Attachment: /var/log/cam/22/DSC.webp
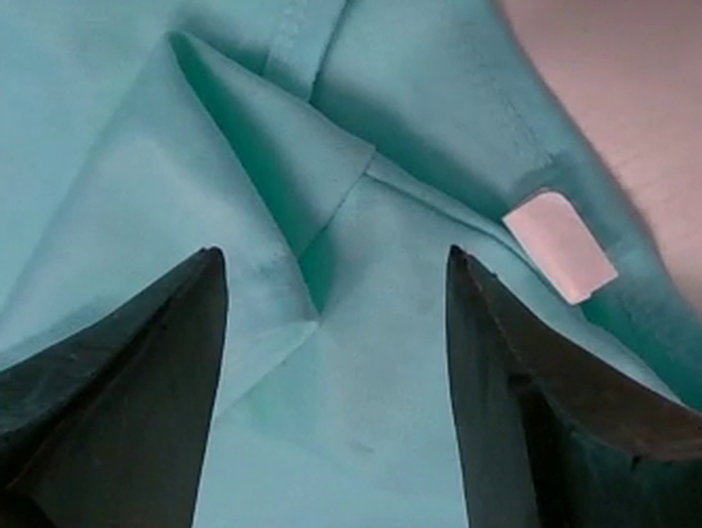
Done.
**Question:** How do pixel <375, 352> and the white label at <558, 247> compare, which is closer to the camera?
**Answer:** The white label at <558, 247>.

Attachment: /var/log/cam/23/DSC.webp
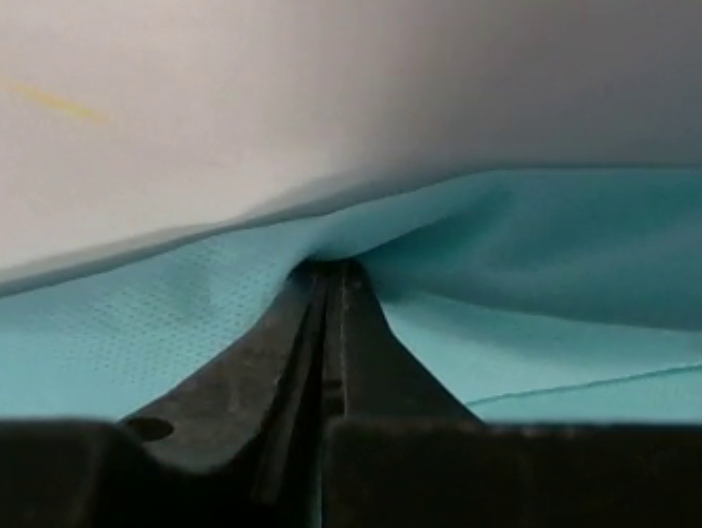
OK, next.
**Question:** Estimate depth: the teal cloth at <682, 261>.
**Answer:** Approx. 13.2cm.

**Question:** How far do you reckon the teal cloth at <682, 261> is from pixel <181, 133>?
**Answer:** Approx. 8.1cm.

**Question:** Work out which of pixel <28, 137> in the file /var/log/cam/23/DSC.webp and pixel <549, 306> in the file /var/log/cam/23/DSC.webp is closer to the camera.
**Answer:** Pixel <28, 137> in the file /var/log/cam/23/DSC.webp.

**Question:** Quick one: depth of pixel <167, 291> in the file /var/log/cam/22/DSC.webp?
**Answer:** Approx. 12.5cm.

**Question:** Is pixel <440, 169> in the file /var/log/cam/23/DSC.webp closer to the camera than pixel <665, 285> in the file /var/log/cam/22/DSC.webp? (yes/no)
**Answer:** Yes.

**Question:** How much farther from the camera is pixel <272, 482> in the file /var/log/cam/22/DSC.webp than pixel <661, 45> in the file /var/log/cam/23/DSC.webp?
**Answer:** 16.8cm.

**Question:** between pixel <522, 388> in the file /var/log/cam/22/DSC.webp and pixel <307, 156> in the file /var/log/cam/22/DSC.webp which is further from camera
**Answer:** Pixel <307, 156> in the file /var/log/cam/22/DSC.webp.

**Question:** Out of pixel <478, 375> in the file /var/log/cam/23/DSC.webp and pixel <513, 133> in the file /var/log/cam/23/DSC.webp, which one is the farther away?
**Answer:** Pixel <478, 375> in the file /var/log/cam/23/DSC.webp.

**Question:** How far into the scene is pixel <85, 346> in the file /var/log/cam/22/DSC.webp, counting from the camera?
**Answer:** Approx. 10.3cm.

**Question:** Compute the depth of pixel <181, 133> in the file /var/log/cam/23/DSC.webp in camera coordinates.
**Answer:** Approx. 12.3cm.

